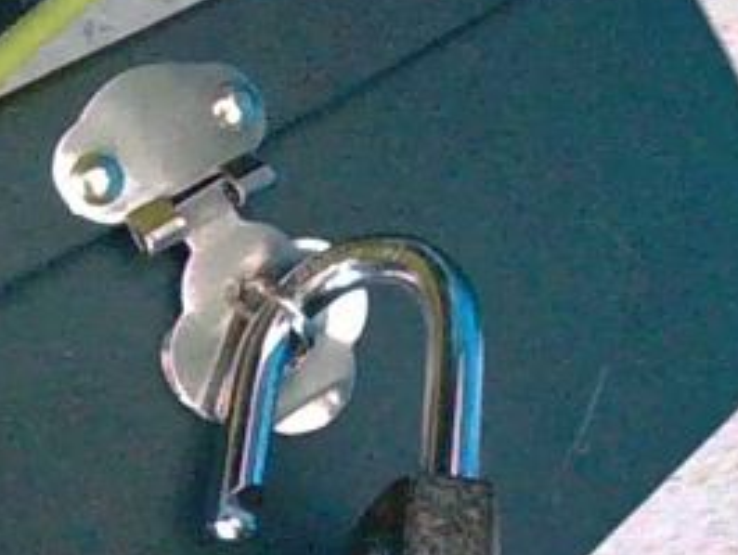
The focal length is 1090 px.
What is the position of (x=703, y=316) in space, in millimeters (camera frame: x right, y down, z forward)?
(43, 5, 139)

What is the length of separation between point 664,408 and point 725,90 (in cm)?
4.5

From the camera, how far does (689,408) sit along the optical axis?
135 millimetres

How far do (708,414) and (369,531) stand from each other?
6.4 centimetres

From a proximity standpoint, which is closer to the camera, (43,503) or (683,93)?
(43,503)

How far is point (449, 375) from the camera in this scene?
9.4 centimetres

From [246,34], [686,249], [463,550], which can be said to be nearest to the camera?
[463,550]

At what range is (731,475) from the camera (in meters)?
0.30

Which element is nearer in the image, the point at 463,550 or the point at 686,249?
the point at 463,550

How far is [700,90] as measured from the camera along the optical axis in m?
0.15

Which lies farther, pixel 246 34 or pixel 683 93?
pixel 683 93

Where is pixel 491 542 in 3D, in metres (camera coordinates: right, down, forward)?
(0.010, 0.021, 0.084)

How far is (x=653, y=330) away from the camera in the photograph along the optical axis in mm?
135

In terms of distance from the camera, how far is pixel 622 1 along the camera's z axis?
0.467 ft

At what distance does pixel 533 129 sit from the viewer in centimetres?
13.3

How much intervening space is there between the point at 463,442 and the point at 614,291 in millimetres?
49

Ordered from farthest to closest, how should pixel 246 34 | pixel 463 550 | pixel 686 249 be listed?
pixel 686 249, pixel 246 34, pixel 463 550

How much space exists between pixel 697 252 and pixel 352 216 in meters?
0.05

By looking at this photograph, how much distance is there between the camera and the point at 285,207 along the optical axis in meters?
0.12

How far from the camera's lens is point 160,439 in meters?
0.11

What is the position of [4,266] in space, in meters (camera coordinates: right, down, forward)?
(-0.034, -0.001, 0.102)

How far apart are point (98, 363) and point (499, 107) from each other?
57 millimetres
